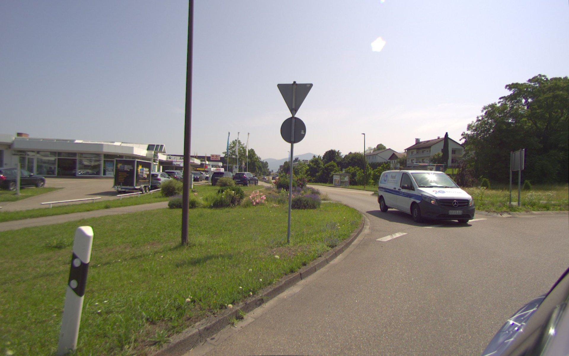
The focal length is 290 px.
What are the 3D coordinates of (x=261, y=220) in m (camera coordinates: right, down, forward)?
(-0.65, 1.49, 9.92)

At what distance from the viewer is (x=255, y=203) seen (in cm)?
1385

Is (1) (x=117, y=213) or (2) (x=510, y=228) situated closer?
(2) (x=510, y=228)

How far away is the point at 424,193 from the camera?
10.2 metres

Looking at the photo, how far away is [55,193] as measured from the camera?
69.5 feet

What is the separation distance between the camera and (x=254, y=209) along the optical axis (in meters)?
12.4

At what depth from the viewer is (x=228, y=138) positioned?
48.0 meters

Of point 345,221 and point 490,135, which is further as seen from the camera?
point 490,135

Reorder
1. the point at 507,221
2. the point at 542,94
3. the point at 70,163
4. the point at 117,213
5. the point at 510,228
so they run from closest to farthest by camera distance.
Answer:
the point at 510,228, the point at 507,221, the point at 117,213, the point at 70,163, the point at 542,94

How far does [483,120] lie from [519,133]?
713cm

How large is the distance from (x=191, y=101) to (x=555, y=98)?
8537 cm

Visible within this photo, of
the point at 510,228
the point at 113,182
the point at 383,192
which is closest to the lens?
the point at 510,228

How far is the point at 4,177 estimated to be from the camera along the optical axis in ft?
67.1

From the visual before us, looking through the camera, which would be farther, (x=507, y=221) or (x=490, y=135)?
(x=490, y=135)

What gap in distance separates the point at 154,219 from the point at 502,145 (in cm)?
6853

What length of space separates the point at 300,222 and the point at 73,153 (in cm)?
5250

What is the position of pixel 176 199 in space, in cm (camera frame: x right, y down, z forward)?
(-494, 112, 1391)

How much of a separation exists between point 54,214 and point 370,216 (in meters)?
13.0

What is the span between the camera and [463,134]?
62.6 meters

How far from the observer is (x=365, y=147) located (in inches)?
1765

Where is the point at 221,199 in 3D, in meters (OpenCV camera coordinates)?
(-2.75, 1.09, 13.60)

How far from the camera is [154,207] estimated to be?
1424 centimetres

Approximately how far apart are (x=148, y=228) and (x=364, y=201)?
44.3ft
